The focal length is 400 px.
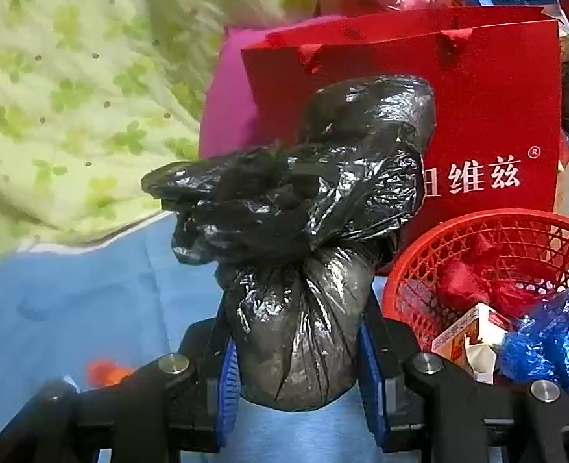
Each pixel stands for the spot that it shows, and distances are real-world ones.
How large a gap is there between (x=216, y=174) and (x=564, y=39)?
0.718 metres

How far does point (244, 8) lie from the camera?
72.2 cm

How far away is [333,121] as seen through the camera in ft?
0.414

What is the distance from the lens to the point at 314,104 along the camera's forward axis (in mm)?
135

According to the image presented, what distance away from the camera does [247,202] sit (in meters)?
0.102

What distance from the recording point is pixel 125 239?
82.8 centimetres

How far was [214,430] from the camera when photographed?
6.9cm

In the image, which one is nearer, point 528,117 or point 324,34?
point 528,117

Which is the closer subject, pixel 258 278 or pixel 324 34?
pixel 258 278

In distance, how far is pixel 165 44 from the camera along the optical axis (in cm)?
93.0

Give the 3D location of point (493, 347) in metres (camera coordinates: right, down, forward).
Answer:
(0.178, 0.105, 0.300)

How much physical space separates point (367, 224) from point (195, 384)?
59 millimetres

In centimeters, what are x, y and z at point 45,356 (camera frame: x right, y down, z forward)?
(-40.0, 22.2, 56.1)

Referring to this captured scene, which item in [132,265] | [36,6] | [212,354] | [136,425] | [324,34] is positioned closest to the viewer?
[136,425]

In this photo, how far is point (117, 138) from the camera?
991 mm

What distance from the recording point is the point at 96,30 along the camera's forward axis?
907 millimetres

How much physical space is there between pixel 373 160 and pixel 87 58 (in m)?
1.097

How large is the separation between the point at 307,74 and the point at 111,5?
0.866 metres

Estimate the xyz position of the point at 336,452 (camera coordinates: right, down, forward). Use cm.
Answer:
(4.8, 21.4, 33.9)

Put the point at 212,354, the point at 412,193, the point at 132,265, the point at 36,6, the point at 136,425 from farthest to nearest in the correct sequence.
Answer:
the point at 36,6, the point at 132,265, the point at 412,193, the point at 212,354, the point at 136,425

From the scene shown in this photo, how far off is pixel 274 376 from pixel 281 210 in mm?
42

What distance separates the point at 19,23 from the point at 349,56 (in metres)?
1.034

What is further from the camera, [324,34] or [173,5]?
[173,5]
